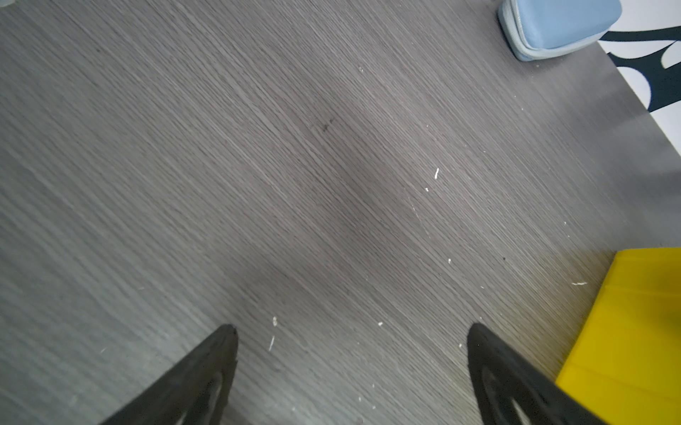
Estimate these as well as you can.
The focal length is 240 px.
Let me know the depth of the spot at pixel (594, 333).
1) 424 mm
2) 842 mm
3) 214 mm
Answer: 3) 214 mm
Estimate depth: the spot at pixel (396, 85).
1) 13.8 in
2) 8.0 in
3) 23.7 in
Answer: 2) 8.0 in
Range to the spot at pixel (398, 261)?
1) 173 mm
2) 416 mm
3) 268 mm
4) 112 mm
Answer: 1) 173 mm
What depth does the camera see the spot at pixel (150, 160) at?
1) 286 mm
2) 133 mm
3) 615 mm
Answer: 2) 133 mm
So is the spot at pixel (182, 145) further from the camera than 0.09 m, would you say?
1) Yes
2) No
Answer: 1) Yes
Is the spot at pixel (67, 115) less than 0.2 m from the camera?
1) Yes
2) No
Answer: 1) Yes
